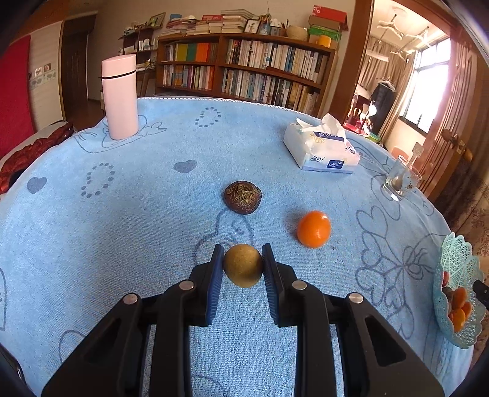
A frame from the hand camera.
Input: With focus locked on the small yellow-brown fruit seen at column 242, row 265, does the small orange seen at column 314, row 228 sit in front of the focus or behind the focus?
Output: behind the focus
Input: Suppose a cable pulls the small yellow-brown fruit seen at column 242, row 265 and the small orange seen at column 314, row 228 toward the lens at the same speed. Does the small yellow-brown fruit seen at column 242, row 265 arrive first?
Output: yes
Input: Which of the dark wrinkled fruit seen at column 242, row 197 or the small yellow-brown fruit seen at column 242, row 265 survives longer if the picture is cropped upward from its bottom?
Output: the dark wrinkled fruit
